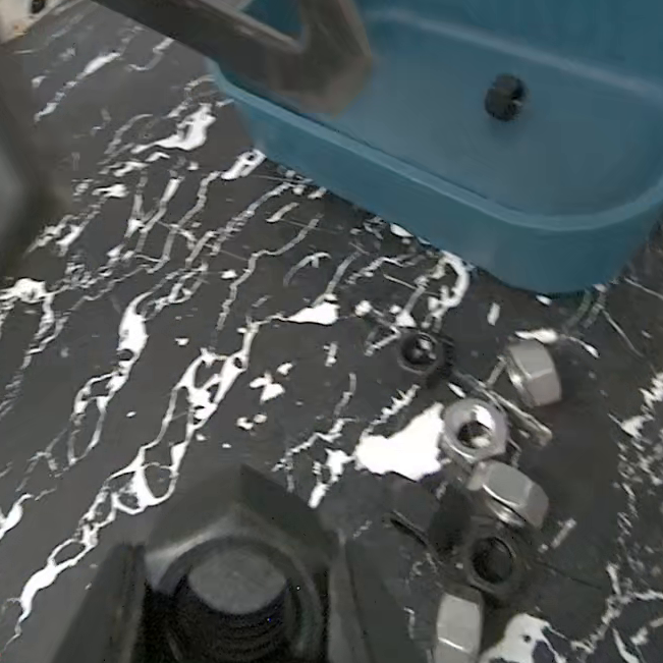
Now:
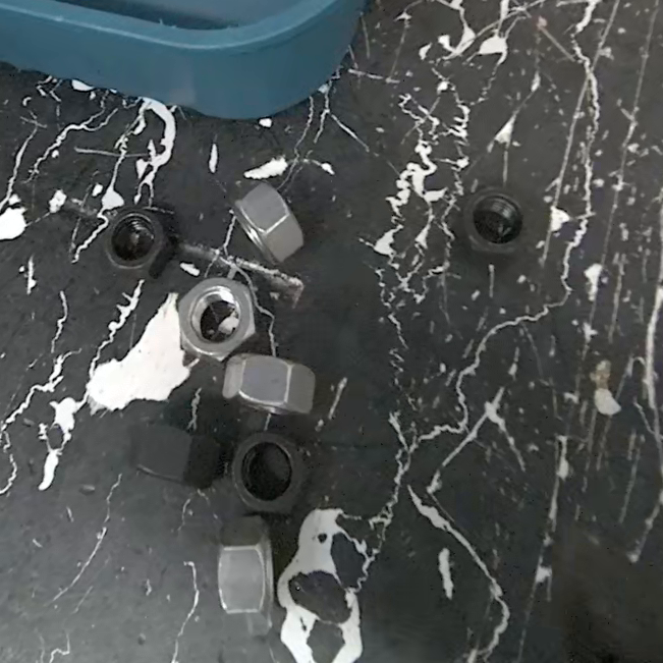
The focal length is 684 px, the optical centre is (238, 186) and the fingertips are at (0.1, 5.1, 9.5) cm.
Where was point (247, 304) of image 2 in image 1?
[501, 430]
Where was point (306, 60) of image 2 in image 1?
[589, 261]
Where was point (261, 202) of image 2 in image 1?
[529, 356]
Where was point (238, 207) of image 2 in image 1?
[509, 355]
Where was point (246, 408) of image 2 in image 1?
[486, 501]
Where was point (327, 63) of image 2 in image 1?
[607, 268]
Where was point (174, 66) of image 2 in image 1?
[485, 232]
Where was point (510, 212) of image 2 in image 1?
out of view
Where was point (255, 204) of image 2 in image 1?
[525, 353]
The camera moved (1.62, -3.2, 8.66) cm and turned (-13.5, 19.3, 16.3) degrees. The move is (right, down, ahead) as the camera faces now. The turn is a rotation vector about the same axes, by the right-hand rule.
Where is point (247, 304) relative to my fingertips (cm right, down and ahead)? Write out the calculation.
Same point in image 1: (501, 430)
Lens distortion: small, but non-square pixels can throw off triangulation
Depth ≈ 21.4 cm
Right of the camera ≈ 0.3 cm
Down from the camera ≈ 3.4 cm
From the fingertips = (right, down, depth) − fingertips = (0.3, 3.4, 21.4) − (0.1, 5.1, 9.5) = (0.2, -1.7, 11.9) cm
Between the fingers? no
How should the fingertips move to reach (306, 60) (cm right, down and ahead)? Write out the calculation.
Same point in image 1: (589, 261)
Lens distortion: small, but non-square pixels can throw off triangulation
Depth ≈ 21.6 cm
Right of the camera ≈ 2.1 cm
Down from the camera ≈ -3.7 cm
From the fingertips = (right, down, depth) − fingertips = (2.1, -3.7, 21.6) − (0.1, 5.1, 9.5) = (2.0, -8.8, 12.1) cm
Between the fingers? no
